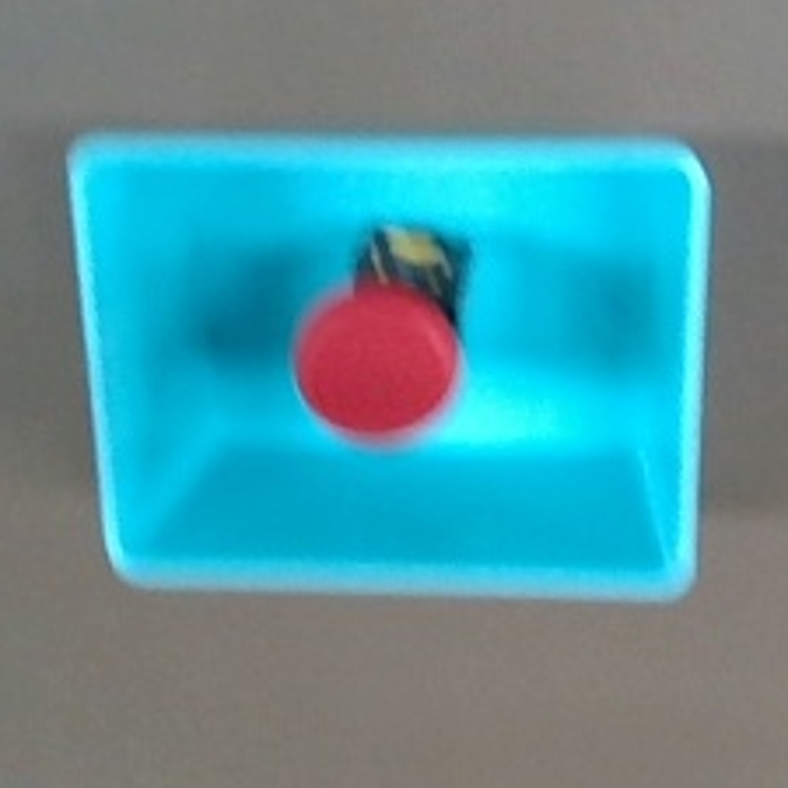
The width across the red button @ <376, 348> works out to 4 cm.
